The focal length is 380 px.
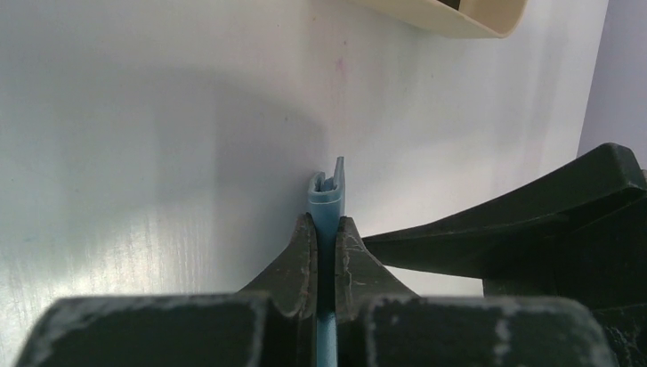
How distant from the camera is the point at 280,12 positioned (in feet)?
0.549

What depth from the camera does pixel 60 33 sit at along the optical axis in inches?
4.55

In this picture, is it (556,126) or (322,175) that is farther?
(556,126)

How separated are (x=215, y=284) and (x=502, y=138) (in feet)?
1.044

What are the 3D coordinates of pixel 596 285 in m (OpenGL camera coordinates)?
(0.103, -0.039, -0.141)

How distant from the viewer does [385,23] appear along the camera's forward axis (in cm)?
21.7

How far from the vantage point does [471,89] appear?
1.011ft

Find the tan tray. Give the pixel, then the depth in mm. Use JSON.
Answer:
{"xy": [452, 18], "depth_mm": 196}

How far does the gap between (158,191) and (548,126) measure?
0.490 metres

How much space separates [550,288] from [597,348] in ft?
0.503

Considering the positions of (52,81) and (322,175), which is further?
(322,175)

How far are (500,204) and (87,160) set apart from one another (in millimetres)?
158

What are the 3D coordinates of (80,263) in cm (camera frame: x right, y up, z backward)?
(-8.4, -2.8, -13.4)

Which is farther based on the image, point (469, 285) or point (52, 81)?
point (469, 285)

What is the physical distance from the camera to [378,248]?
7.23 inches

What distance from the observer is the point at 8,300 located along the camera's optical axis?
0.122 metres

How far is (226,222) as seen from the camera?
0.566 ft

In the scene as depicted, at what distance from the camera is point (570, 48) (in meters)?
0.476
